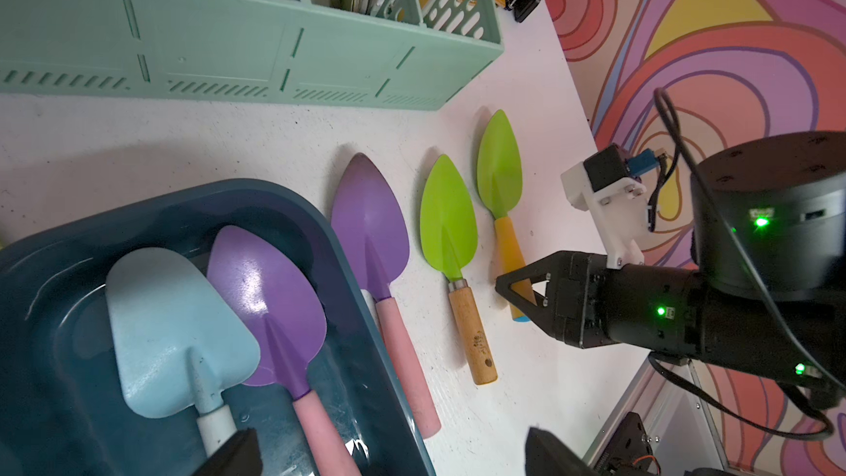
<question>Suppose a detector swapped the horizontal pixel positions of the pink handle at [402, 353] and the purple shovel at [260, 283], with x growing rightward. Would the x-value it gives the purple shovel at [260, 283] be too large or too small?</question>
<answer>too large</answer>
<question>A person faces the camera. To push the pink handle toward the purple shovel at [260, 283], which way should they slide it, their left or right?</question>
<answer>right</answer>
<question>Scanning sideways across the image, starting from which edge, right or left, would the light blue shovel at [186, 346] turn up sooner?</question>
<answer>left</answer>
